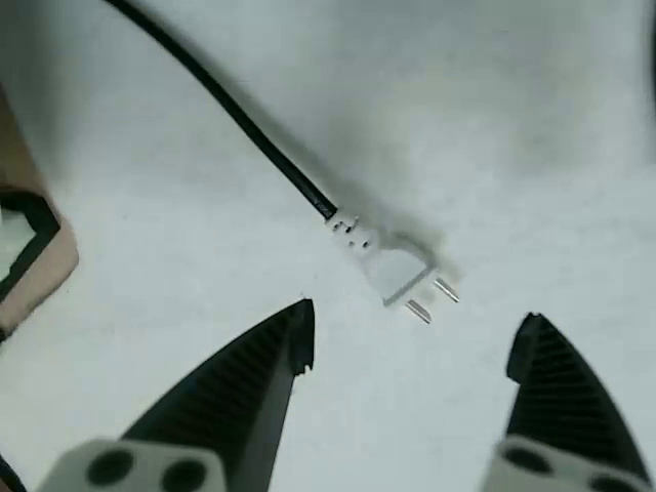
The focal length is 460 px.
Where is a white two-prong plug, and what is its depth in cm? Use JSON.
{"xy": [395, 265], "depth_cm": 17.0}
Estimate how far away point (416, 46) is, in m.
0.136
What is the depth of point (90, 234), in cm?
16.2
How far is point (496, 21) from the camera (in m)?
0.133
